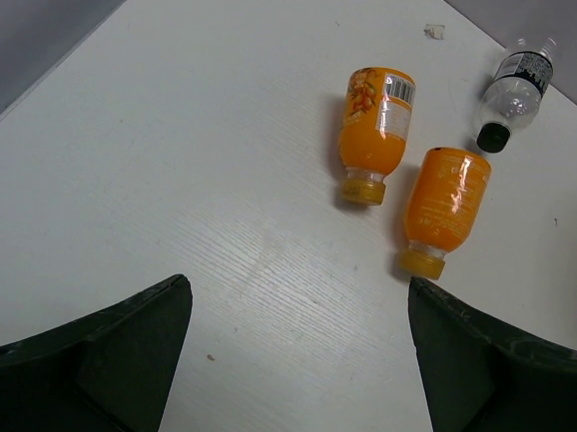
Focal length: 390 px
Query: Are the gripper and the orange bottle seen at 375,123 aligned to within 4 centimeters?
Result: no
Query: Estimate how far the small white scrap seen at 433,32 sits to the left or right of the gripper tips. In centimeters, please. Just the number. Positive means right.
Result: 14.7
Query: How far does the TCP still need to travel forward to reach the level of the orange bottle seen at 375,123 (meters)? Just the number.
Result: 0.214
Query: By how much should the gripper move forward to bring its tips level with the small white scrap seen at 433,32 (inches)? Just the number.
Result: 15.9
